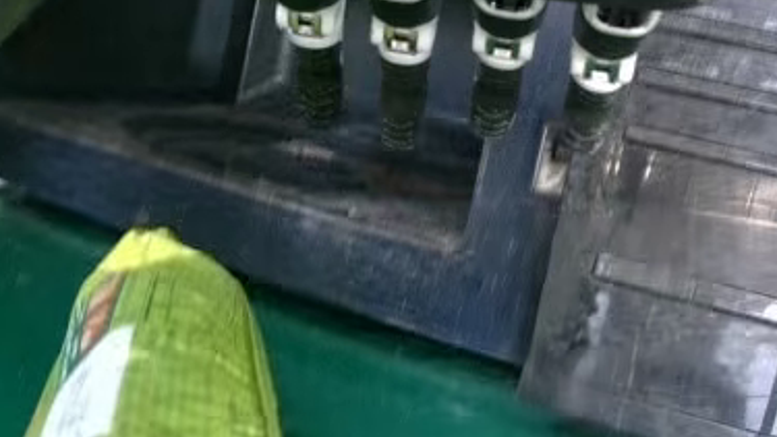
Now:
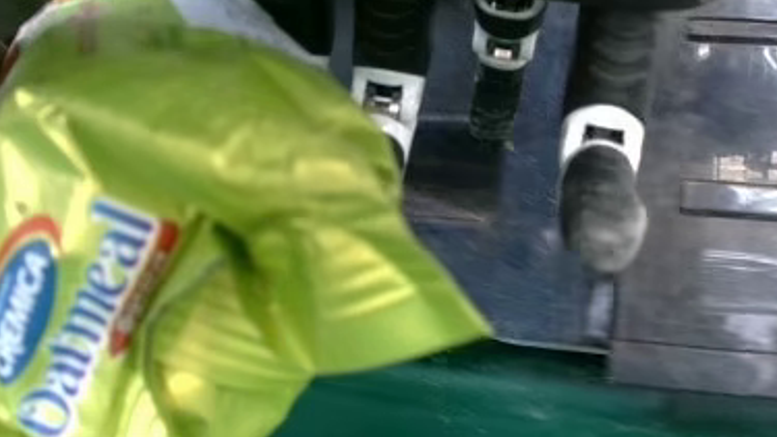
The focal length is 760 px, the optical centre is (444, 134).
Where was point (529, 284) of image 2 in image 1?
[475, 304]
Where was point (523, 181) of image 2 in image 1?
[483, 220]
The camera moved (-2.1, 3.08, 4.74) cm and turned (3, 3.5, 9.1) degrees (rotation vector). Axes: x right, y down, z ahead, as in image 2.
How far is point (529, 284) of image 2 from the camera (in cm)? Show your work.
Same point in image 1: (475, 304)
Lens distortion: small
Corrected for the turn = (475, 304) rotated by (-3, -3.5, -9.1) degrees = (459, 342)
Disparity in x = 459 - 529 = -70 px
Pixels from centre = 459 - 444 = 15 px
Depth = (focal length · move right - pixels from centre · move ahead) / disparity = (760 · (-2.1) - 15 · 4.74) / (-70) = (-1596 - 71.1) / (-70) = -1667.1 / (-70) = 23.8 cm
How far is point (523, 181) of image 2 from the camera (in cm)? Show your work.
Same point in image 1: (483, 220)
Lens distortion: small
Corrected for the turn = (483, 220) rotated by (-3, -3.5, -9.1) degrees = (453, 257)
Disparity in y = 257 - 181 = 76 px
Pixels from centre = 257 - 134 = 123 px
Depth = (focal length · move down - pixels from centre · move ahead) / disparity = (760 · 3.08 - 123 · 4.74) / 76 = (2340.8 - 583.02) / 76 = 1757.78 / 76 = 23.1 cm
